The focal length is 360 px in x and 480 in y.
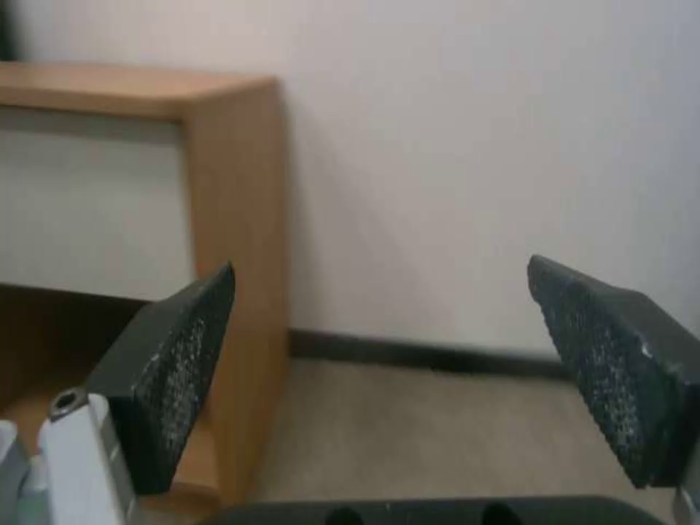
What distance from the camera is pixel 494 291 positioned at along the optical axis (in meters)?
0.769

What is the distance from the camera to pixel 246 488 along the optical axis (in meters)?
0.555

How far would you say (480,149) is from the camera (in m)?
0.668

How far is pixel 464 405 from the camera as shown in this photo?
736 millimetres

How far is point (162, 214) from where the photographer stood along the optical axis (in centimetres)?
36.3

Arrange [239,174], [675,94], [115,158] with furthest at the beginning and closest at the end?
[675,94]
[239,174]
[115,158]

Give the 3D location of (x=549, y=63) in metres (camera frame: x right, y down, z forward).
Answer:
(0.345, -0.257, 0.611)

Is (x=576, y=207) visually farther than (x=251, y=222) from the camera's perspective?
Yes

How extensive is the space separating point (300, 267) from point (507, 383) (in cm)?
50.0

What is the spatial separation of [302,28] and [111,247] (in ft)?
1.343

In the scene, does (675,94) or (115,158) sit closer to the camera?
(115,158)

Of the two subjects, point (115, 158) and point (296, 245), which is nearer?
point (115, 158)

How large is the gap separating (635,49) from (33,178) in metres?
0.867

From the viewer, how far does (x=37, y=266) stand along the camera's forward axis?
39.2 cm

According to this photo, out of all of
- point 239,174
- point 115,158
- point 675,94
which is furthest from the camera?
point 675,94

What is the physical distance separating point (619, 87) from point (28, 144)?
0.852m

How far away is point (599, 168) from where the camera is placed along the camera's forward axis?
2.198 ft

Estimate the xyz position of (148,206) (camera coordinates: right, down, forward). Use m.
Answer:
(-0.209, -0.042, 0.362)

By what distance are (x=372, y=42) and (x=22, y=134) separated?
1.604 feet

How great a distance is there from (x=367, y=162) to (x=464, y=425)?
1.423ft

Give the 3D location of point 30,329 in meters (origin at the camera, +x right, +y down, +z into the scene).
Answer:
(-0.543, 0.088, 0.589)

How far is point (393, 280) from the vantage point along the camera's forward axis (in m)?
0.769

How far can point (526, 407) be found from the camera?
0.741 meters
